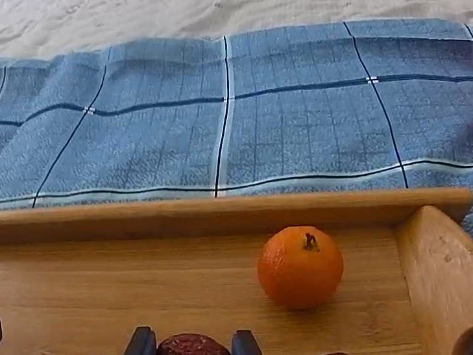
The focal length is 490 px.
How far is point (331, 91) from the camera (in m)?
0.325
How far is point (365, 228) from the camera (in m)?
0.222
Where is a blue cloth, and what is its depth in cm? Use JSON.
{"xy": [381, 102], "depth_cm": 30.5}
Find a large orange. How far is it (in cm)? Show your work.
Position in the image: (298, 263)
Endpoints: (262, 248), (337, 285)
Apparent size = sqrt((337 - 262)^2 + (285 - 248)^2) = 84 px
Actual size: about 3.4 cm
Depth = focal length * actual size / apparent size = 490 * 3.4 / 84 = 19.8 cm
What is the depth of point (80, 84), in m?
0.382
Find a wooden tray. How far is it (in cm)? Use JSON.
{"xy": [68, 278], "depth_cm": 23.0}
